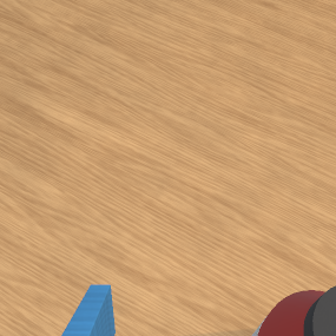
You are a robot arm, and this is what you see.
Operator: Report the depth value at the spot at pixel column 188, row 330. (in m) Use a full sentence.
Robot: The range from the camera to the spot at pixel column 188, row 330 is 0.280 m.
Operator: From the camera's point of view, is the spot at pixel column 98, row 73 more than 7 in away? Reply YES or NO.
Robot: YES.
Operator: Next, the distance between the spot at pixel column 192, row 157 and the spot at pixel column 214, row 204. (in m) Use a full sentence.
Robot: Between the spot at pixel column 192, row 157 and the spot at pixel column 214, row 204, the distance is 0.047 m.
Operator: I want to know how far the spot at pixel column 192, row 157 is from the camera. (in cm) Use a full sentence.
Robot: The spot at pixel column 192, row 157 sits 34.9 cm from the camera.
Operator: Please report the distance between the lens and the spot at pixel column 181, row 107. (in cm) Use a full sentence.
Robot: From the viewpoint of this photo, the spot at pixel column 181, row 107 is 37.6 cm away.
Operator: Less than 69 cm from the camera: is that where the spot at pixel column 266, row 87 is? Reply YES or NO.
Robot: YES.
